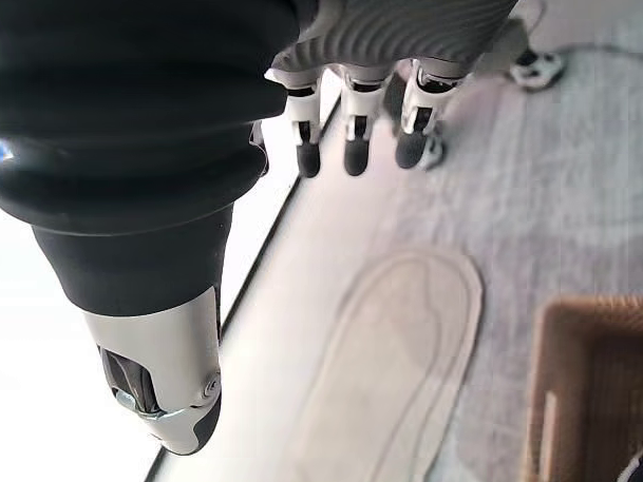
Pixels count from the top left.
Please tell me the depth of the spot at (487, 396) as seen from the camera. Use cm.
roughly 55.9 cm
Compare the spot at (570, 149) with the spot at (452, 431): which one is closer to the camera?
the spot at (452, 431)
How far is the spot at (479, 258) from where the picture was taken? Use cm.
roughly 70.6 cm
Say the depth of the spot at (148, 398). Use cm.
roughly 7.1 cm
I'd like the distance from the camera to the spot at (356, 261). Use cm.
roughly 104.1 cm
Estimate the distance between the camera and the spot at (439, 333). Use cm.
roughly 68.8 cm
Calculate the distance from the spot at (148, 398) to the spot at (452, 431). Use cm.
roughly 64.2 cm
Determine the distance from the spot at (487, 396) to the spot at (356, 261). Use cm.
roughly 54.9 cm
